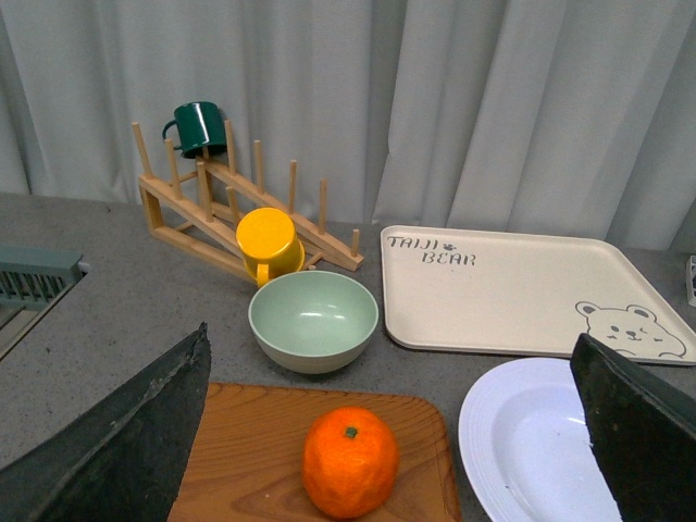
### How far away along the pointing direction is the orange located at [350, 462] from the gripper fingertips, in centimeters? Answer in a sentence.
Only counting the approach direction, the orange located at [350, 462] is forward of the fingertip plane by 11.2 cm.

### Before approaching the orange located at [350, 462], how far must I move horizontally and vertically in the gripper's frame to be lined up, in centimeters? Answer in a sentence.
The alignment correction needed for the orange located at [350, 462] in the gripper frame is 0.8 cm left and 19.9 cm down.

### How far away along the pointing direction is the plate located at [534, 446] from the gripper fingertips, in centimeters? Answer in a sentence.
Only counting the approach direction, the plate located at [534, 446] is forward of the fingertip plane by 18.3 cm.

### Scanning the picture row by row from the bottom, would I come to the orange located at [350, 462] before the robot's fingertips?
Yes.

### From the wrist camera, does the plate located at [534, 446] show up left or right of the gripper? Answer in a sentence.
The lateral correction needed for the plate located at [534, 446] is to the right.

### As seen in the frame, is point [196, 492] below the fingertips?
Yes.

